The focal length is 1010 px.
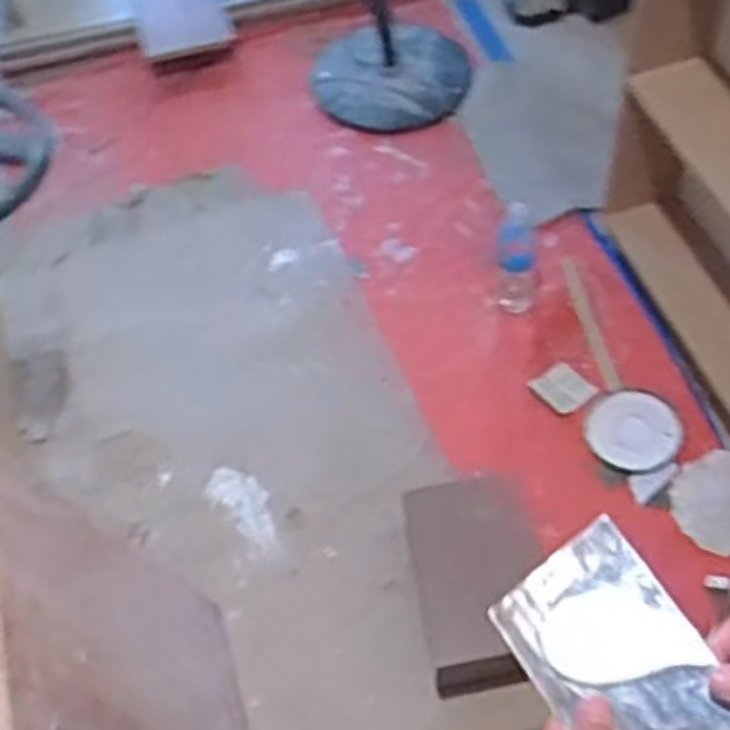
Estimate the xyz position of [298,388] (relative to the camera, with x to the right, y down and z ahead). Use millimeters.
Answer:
(-127, 44, 1988)

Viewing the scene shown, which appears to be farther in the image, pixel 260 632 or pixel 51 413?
pixel 51 413

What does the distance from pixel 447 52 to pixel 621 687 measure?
85.99 inches

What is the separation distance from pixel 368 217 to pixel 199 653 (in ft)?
3.31

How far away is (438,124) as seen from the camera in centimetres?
230.9

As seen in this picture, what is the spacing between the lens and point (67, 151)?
2325 millimetres

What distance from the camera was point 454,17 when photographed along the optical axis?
8.563 ft

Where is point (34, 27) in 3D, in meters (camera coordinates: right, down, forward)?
(-0.819, -0.845, 2.574)

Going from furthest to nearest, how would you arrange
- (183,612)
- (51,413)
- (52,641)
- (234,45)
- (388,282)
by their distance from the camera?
(234,45)
(388,282)
(51,413)
(183,612)
(52,641)

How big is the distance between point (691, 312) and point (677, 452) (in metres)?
0.28

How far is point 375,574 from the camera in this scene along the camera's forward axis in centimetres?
162.6

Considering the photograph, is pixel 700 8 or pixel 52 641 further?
pixel 700 8

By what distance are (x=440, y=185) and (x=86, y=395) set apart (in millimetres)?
878

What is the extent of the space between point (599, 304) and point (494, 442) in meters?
0.40

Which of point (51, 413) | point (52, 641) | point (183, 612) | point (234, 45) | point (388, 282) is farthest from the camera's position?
point (234, 45)

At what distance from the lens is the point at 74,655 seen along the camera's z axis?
3.697ft

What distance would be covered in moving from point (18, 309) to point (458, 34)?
1292mm

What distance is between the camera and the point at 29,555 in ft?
3.69

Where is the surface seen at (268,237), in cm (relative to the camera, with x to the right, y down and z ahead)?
(-19.4, -26.1, 206.9)

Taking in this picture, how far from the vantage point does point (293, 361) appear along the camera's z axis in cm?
200.3

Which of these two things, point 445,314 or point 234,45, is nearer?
point 445,314

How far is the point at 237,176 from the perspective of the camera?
85.38 inches

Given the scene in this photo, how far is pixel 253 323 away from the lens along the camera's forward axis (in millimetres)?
2007
